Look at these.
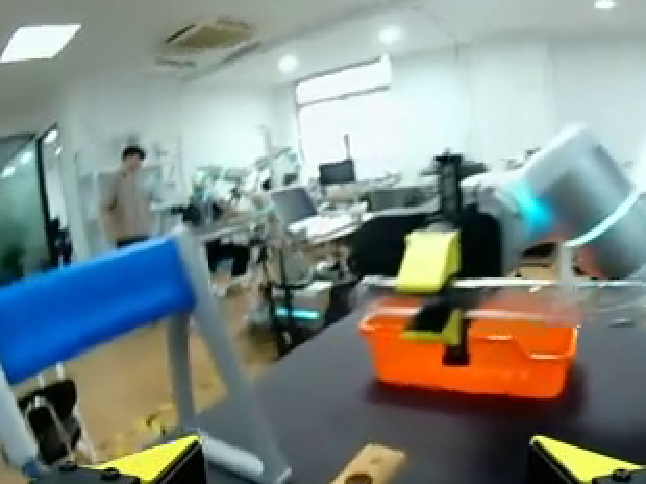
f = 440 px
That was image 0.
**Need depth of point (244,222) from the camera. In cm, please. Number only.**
337

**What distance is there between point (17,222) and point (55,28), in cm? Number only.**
304

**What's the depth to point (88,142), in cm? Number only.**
428

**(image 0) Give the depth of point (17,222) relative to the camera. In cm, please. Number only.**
476

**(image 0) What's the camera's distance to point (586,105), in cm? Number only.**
421

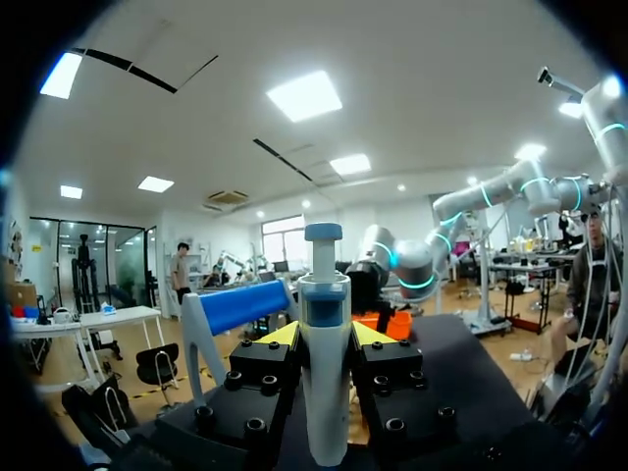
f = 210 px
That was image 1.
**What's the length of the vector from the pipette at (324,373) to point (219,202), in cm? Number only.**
497

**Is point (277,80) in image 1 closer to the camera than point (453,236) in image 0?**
no

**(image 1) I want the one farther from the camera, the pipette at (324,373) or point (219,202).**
point (219,202)

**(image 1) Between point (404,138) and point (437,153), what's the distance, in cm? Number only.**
88

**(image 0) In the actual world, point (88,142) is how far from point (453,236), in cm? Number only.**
497

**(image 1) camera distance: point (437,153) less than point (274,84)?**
no

